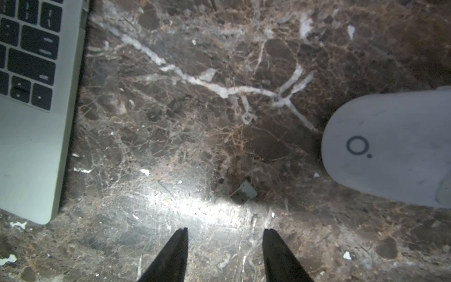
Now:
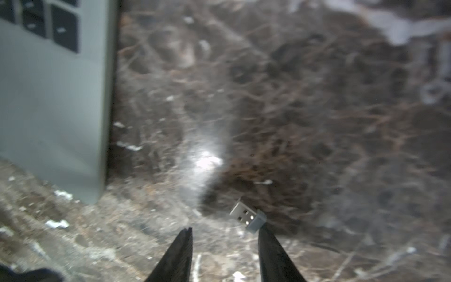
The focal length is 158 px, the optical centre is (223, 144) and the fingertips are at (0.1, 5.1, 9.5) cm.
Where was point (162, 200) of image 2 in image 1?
[107, 211]
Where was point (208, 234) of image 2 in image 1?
[146, 235]
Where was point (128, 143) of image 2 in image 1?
[81, 168]
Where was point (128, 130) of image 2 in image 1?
[82, 158]
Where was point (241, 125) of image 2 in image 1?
[158, 145]
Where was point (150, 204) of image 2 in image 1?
[98, 217]
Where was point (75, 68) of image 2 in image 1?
[45, 120]
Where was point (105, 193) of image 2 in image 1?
[59, 215]
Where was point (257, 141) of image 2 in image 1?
[169, 155]
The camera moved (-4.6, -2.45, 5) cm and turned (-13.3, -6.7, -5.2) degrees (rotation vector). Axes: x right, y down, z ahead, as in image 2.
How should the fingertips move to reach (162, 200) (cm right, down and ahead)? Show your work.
Match in image 1: (107, 211)
Lens distortion: small
Without the rotation = (107, 211) rotated by (13.3, 6.7, 5.2) degrees = (136, 159)
Shift in y = 159 - 200 = -41 px
Pixels from centre = 159 - 144 = 15 px
Depth = (focal length * move down - pixels from centre * move ahead) / shift = (158 * (-2.45) - 15 * 5) / (-41) = (-387.1 - 75) / (-41) = -462.1 / (-41) = 11.3 cm
Right of the camera ≈ -4.4 cm
Down from the camera ≈ 3.7 cm
Offset = (right, down, depth) - fingertips = (-4.4, 3.7, 11.3) - (0.1, 5.1, 9.5) = (-4.5, -1.4, 1.8) cm
Between the fingers? no
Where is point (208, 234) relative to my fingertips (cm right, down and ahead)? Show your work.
Match in image 1: (146, 235)
Lens distortion: small
Without the rotation = (146, 235) rotated by (13.3, 6.7, 5.2) degrees = (168, 183)
Shift in y = 183 - 234 = -51 px
Pixels from centre = 183 - 144 = 39 px
Depth = (focal length * move down - pixels from centre * move ahead) / shift = (158 * (-2.45) - 39 * 5) / (-51) = (-387.1 - 195) / (-51) = -582.1 / (-51) = 11.4 cm
Right of the camera ≈ -1.0 cm
Down from the camera ≈ 6.0 cm
Offset = (right, down, depth) - fingertips = (-1.0, 6.0, 11.4) - (0.1, 5.1, 9.5) = (-1.1, 0.9, 1.9) cm
Between the fingers? maybe
